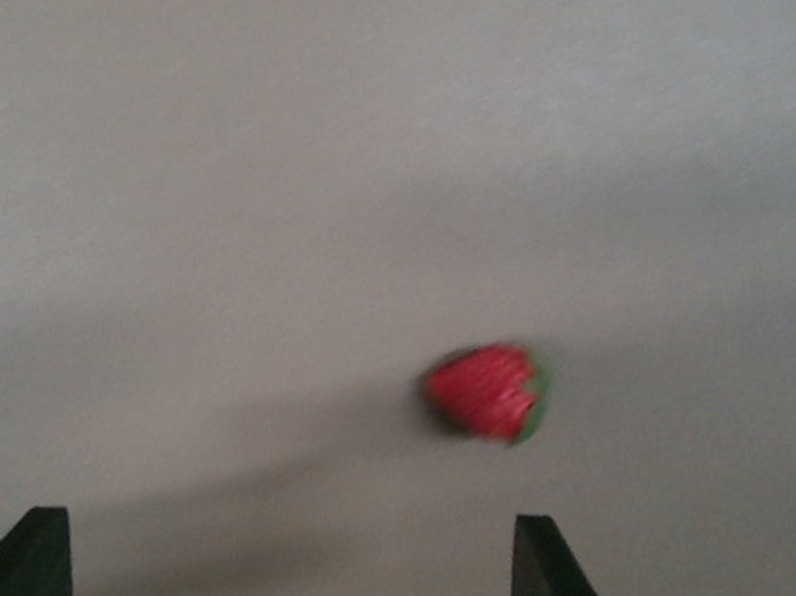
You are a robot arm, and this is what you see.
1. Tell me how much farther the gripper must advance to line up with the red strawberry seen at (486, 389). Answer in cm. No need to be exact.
7
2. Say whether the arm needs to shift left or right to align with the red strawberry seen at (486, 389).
right
